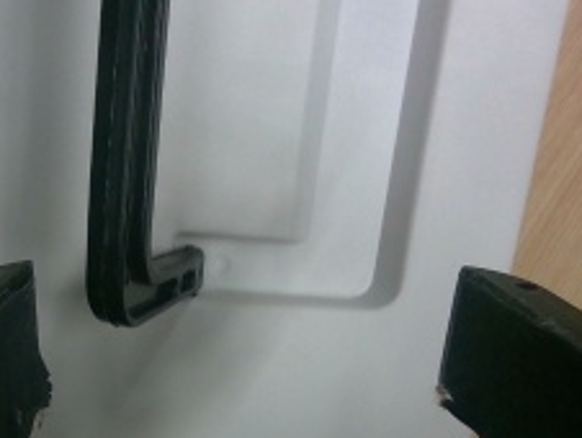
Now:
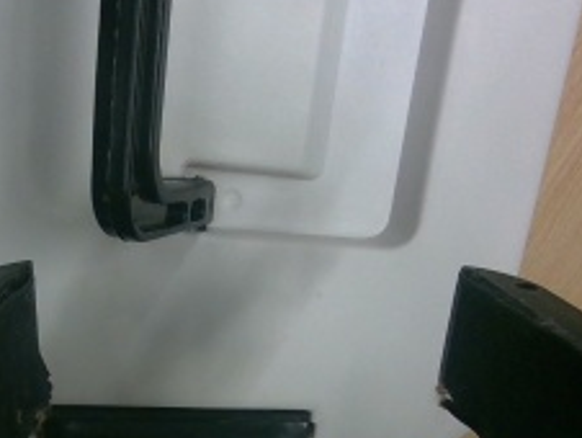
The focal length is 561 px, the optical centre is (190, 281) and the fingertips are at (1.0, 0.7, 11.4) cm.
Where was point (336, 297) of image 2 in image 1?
[323, 356]
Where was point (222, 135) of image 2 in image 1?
[211, 204]
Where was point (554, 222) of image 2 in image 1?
[533, 272]
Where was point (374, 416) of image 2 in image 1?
out of view
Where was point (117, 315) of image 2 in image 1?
[109, 381]
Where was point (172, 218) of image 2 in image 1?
[163, 295]
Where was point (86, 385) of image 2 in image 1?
out of view
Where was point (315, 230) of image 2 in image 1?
[302, 291]
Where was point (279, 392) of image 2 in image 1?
out of view
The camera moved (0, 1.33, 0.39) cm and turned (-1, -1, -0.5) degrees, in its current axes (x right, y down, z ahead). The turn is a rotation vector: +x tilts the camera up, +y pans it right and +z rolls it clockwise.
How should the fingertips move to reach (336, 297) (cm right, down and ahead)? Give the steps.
In image 1: (323, 356)
Lens distortion: small
Without the rotation = (323, 356) rotated by (1, 1, 0.5) degrees = (332, 348)
Shift in y = 348 - 297 = 51 px
Pixels from centre = 348 - 281 = 67 px
Depth = (focal length * move down - pixels from centre * move ahead) / shift = (561 * 1.33 - 67 * 0.39) / 51 = (746.13 - 26.13) / 51 = 720 / 51 = 14.1 cm
Right of the camera = (x - centre x) * depth / focal length = (336 - 190) * 14.1 / 561 = 3.7 cm
Down from the camera = (y - centre y) * depth / focal length = (297 - 281) * 14.1 / 561 = 0.4 cm
Offset = (right, down, depth) - fingertips = (3.7, 0.4, 14.1) - (1.0, 0.7, 11.4) = (2.7, -0.3, 2.7) cm
Would closing now pinch that exact spot? no
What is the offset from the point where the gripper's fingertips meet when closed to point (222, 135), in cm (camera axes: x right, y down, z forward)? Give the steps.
In image 1: (211, 204)
Lens distortion: small
Without the rotation = (211, 204) rotated by (1, 1, 0.5) degrees = (222, 194)
Shift in y = 194 - 135 = 59 px
Pixels from centre = 194 - 281 = -87 px
Depth = (focal length * move down - pixels from centre * move ahead) / shift = (561 * 1.33 - (-87) * 0.39) / 59 = (746.13 - (-33.93)) / 59 = 780.06 / 59 = 13.2 cm
Right of the camera = (x - centre x) * depth / focal length = (222 - 190) * 13.2 / 561 = 0.8 cm
Down from the camera = (y - centre y) * depth / focal length = (135 - 281) * 13.2 / 561 = -3.4 cm
Offset = (right, down, depth) - fingertips = (0.8, -3.4, 13.2) - (1.0, 0.7, 11.4) = (-0.2, -4.1, 1.8) cm
Would closing now pinch that exact spot? no
